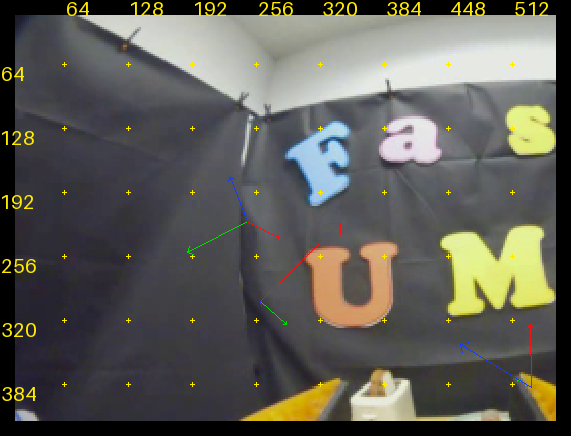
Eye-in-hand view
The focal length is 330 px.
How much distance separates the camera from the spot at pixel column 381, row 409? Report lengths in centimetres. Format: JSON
{"value_cm": 63.5}
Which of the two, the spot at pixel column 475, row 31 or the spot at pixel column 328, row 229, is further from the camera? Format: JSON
{"value": "spot at pixel column 475, row 31"}
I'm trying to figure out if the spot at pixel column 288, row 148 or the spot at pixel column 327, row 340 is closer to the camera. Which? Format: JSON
{"value": "spot at pixel column 327, row 340"}
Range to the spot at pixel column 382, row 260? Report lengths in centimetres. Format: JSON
{"value_cm": 104.0}
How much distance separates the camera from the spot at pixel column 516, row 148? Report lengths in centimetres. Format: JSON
{"value_cm": 97.6}
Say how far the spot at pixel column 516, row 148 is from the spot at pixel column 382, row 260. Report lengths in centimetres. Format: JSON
{"value_cm": 69.3}
